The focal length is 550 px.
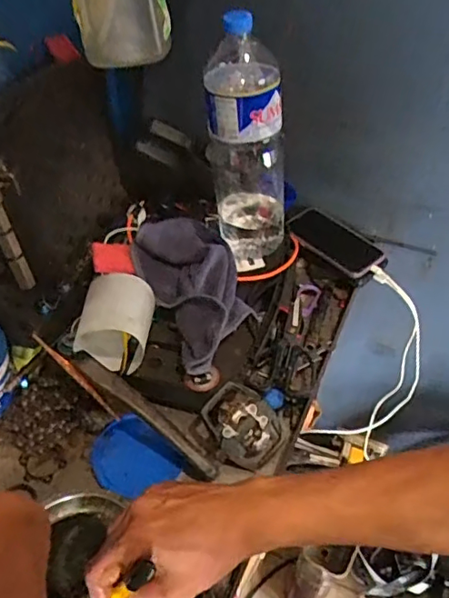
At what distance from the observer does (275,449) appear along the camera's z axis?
61.9 cm

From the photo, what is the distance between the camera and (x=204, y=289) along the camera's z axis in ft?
2.258

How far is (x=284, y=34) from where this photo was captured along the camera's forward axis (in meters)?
0.597

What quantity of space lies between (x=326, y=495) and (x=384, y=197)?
601 mm

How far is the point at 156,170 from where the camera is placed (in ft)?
2.718

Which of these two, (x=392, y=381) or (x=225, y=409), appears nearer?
(x=225, y=409)

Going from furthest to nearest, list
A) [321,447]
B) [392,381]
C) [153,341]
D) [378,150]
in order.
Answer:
1. [321,447]
2. [392,381]
3. [378,150]
4. [153,341]

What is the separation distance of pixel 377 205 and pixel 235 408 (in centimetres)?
48.5

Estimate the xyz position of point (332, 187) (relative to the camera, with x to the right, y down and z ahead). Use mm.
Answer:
(182, -188, 928)

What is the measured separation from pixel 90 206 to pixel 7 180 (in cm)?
23.2

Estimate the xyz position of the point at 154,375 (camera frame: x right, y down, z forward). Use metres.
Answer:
(-0.085, 0.093, 0.656)

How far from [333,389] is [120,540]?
2.659 ft

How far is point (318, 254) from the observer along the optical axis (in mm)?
847

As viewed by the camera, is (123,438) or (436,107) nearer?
(123,438)

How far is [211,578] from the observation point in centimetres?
40.2

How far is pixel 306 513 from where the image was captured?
0.412 meters

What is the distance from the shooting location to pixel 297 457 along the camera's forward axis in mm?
1113

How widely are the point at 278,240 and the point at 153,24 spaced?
0.481m

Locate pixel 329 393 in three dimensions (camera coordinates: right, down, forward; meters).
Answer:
(0.222, 0.199, 1.153)

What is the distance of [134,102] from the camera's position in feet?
2.472

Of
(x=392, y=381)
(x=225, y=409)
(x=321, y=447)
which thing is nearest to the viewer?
(x=225, y=409)

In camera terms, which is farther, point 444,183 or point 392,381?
point 392,381

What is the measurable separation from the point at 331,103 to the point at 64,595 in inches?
25.31
